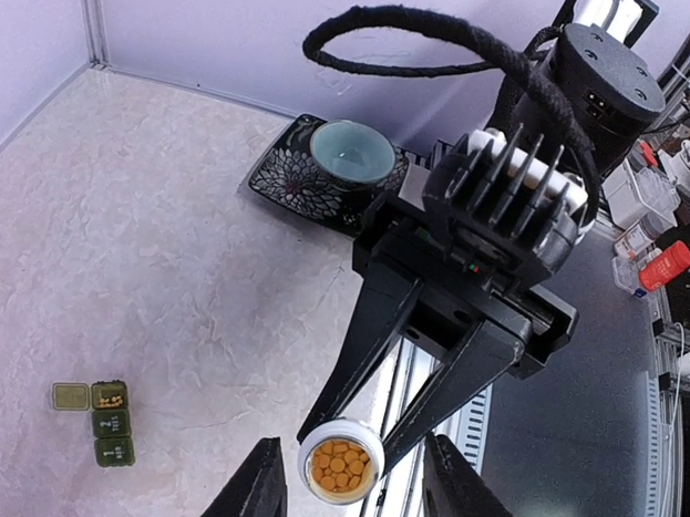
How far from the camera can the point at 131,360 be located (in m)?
0.378

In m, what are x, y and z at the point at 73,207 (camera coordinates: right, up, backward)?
(-0.377, 0.071, -0.452)

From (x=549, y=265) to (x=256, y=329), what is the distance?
396mm

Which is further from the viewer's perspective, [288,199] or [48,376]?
[288,199]

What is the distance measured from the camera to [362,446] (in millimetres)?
104

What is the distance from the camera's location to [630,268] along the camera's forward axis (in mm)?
620

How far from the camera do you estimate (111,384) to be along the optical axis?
1.108 ft

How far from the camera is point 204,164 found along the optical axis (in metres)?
0.540

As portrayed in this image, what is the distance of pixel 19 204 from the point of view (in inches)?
16.95

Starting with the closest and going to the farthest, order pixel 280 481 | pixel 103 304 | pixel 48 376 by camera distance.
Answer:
pixel 280 481
pixel 48 376
pixel 103 304

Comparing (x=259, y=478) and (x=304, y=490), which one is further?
(x=304, y=490)

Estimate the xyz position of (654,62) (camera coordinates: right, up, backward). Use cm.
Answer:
(47.7, 30.4, -41.8)

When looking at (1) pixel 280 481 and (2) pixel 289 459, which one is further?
(2) pixel 289 459

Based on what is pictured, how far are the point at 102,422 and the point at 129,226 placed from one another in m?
0.255

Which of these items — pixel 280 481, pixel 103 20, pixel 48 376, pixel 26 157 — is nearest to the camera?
pixel 280 481

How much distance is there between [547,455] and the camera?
41.8 centimetres

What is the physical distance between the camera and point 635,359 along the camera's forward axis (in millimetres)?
532

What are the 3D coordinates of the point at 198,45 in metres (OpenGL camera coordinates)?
(-0.275, 0.399, -0.627)

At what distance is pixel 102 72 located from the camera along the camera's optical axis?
608mm

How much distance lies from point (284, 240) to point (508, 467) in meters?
0.406

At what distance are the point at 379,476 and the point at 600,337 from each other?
60.3 centimetres

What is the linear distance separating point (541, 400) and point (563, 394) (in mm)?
44

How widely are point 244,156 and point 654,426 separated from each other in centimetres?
80.6
